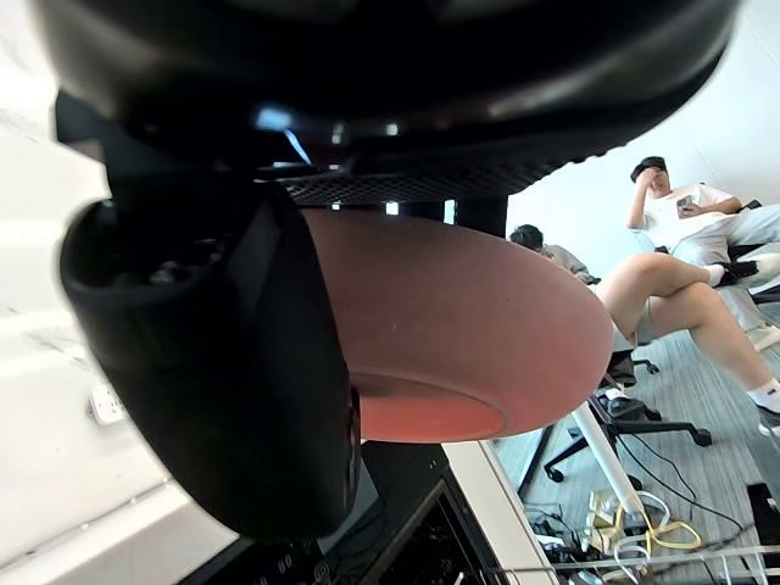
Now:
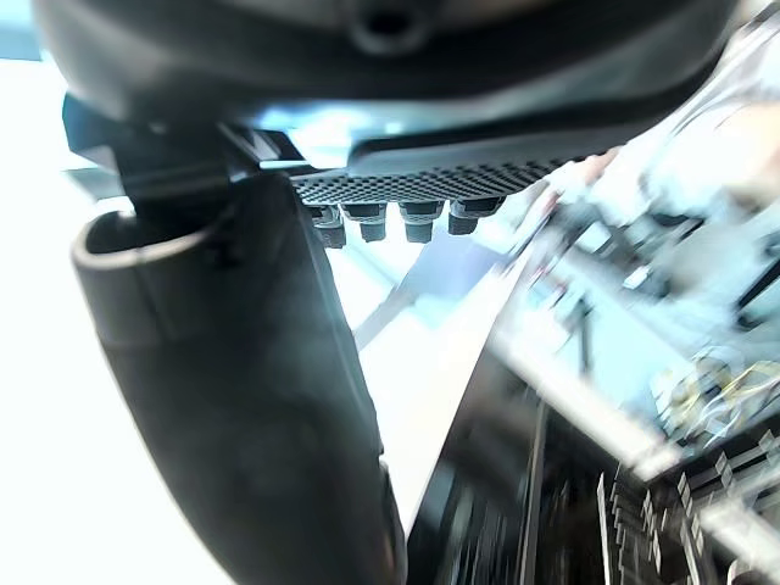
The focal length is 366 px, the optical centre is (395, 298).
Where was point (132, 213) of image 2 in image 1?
on the gripper
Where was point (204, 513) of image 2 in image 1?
on the gripper
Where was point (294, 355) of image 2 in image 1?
moved
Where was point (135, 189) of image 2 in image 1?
on the gripper
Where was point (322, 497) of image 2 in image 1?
on the gripper
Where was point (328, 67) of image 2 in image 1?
on the gripper
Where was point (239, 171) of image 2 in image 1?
on the gripper
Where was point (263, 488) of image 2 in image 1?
on the gripper
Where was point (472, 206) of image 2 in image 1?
on the gripper
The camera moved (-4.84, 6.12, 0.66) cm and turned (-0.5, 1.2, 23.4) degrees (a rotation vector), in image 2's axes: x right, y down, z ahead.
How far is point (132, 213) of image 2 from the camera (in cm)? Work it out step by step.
In image 1: it moves with the camera, so can't triangulate
Depth ≈ 5.0 cm
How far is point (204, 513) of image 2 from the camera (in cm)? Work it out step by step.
In image 1: it moves with the camera, so can't triangulate
Depth ≈ 5.7 cm
